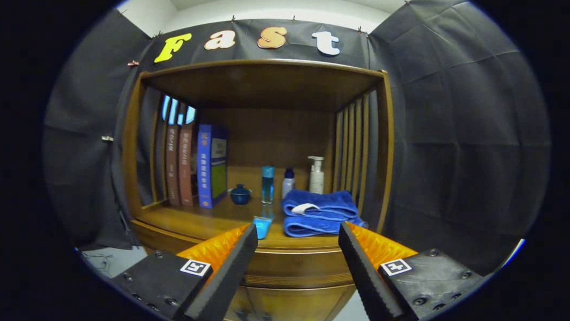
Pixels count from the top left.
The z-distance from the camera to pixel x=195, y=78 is 0.312 meters.
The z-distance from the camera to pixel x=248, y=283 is 0.291 meters.
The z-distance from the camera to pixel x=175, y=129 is 0.426 meters.
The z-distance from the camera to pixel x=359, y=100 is 0.411 meters.
